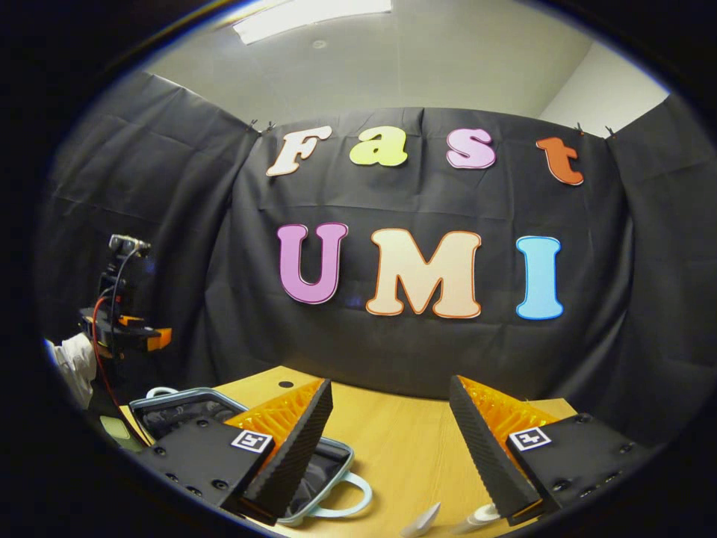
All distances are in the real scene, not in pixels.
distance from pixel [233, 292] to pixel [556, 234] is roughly 132.4 cm
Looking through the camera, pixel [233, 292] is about 97.0 cm away.
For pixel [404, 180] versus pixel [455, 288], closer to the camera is pixel [455, 288].
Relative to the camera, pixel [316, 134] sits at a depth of 102.1 cm.
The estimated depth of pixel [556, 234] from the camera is 59.5 cm.
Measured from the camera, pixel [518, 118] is 69.4 cm away.
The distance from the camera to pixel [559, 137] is 60.6 cm.
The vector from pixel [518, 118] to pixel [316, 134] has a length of 99.8 cm.
